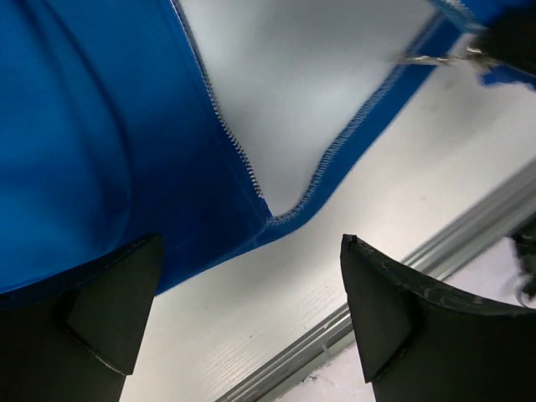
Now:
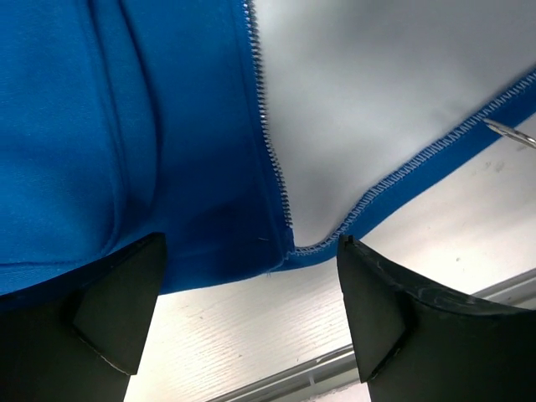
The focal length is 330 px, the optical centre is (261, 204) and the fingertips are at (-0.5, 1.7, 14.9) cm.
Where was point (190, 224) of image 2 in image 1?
[174, 213]
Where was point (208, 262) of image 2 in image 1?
[197, 246]
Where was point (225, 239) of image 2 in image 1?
[209, 221]
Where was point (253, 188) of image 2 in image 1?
[221, 166]
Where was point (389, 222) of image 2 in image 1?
[351, 176]
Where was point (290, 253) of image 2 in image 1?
[270, 222]
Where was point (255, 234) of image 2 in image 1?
[233, 209]
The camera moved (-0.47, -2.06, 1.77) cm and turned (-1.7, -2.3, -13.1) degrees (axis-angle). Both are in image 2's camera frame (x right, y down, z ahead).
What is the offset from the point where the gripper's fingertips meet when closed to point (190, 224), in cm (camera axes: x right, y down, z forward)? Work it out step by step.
In image 1: (174, 213)
Lens distortion: small
With the camera's turn undone = (174, 213) rotated by (1.7, 2.3, 13.1) degrees = (189, 185)
Parallax in y = 185 - 224 = -39 px
Pixels from centre = 185 - 204 = -19 px
Depth = (focal length * move down - pixels from centre * move ahead) / parallax = (330 * (-2.06) - (-19) * 1.77) / (-39) = (-679.8 - (-33.63)) / (-39) = -646.17 / (-39) = 16.6 cm
Right of the camera = (x - centre x) * depth / focal length = (190 - 261) * 16.6 / 330 = -3.6 cm
Down from the camera = (y - centre y) * depth / focal length = (224 - 204) * 16.6 / 330 = 1.0 cm
Offset = (right, down, depth) - fingertips = (-3.6, 1.0, 16.6) - (-0.5, 1.7, 14.9) = (-3.1, -0.7, 1.7) cm
Between the fingers? no
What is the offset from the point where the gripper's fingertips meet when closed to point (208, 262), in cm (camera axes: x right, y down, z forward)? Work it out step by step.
In image 1: (197, 246)
Lens distortion: small
With the camera's turn undone = (197, 246) rotated by (1.7, 2.3, 13.1) degrees = (204, 222)
Parallax in y = 222 - 262 = -40 px
Pixels from centre = 222 - 204 = 18 px
Depth = (focal length * move down - pixels from centre * move ahead) / parallax = (330 * (-2.06) - 18 * 1.77) / (-40) = (-679.8 - 31.86) / (-40) = -711.66 / (-40) = 17.8 cm
Right of the camera = (x - centre x) * depth / focal length = (208 - 261) * 17.8 / 330 = -2.9 cm
Down from the camera = (y - centre y) * depth / focal length = (262 - 204) * 17.8 / 330 = 3.1 cm
Offset = (right, down, depth) - fingertips = (-2.9, 3.1, 17.8) - (-0.5, 1.7, 14.9) = (-2.4, 1.4, 2.9) cm
Between the fingers? no
